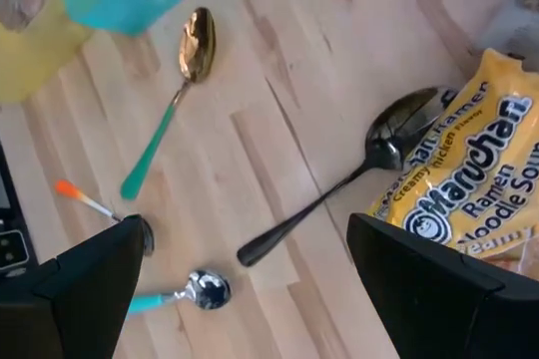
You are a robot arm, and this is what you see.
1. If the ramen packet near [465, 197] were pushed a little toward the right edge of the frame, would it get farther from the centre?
yes
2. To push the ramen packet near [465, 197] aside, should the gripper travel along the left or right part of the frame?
right
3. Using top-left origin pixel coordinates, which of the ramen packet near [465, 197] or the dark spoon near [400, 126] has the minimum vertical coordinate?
the dark spoon
